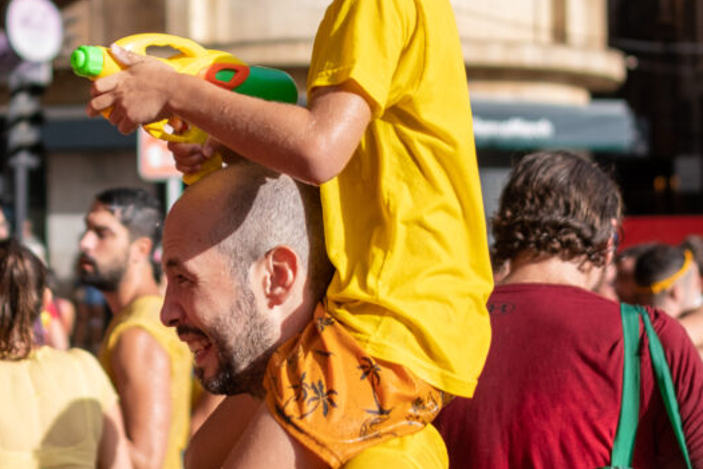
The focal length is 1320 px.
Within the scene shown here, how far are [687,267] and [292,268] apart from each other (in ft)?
13.8

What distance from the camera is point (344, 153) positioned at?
73.6 inches

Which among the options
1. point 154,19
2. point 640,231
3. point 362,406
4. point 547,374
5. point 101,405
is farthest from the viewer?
point 154,19

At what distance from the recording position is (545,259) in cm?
298

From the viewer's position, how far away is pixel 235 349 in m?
1.95

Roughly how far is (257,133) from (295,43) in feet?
56.3

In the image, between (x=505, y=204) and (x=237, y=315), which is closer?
(x=237, y=315)

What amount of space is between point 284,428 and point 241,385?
124 millimetres

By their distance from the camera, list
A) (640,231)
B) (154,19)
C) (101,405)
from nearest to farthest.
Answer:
(101,405) → (640,231) → (154,19)

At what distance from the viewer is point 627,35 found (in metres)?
43.4

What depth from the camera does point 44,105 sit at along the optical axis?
2002cm

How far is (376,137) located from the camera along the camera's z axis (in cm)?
201

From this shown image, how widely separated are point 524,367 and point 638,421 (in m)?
0.24

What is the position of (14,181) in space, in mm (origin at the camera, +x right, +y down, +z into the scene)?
(-3155, -488, 12121)

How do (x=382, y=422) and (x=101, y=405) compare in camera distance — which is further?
(x=101, y=405)

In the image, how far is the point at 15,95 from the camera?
12.0 m

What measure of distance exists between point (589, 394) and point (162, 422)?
2.00 m

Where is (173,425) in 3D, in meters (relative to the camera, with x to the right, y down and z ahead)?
(-0.64, 0.68, 4.71)

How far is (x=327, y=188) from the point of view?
6.53ft

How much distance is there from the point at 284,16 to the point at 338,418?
17466mm

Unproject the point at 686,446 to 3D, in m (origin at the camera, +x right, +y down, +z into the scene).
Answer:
(0.66, 0.42, 2.72)

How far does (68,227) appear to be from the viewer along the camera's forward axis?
65.0 ft

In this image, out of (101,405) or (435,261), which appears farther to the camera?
(101,405)
